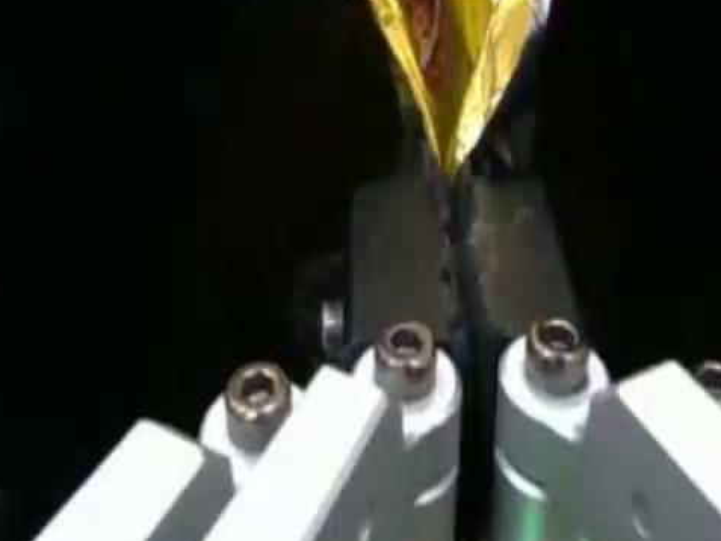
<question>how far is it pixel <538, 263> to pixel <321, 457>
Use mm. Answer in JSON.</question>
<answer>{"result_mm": 44}</answer>
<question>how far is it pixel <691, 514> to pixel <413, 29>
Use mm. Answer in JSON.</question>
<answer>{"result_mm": 68}</answer>
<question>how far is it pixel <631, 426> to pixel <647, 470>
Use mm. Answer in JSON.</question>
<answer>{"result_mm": 4}</answer>
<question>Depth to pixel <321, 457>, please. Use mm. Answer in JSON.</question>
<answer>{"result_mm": 75}</answer>
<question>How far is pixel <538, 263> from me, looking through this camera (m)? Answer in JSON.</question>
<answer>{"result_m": 0.105}</answer>
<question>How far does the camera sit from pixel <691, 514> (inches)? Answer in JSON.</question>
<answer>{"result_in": 2.8}</answer>
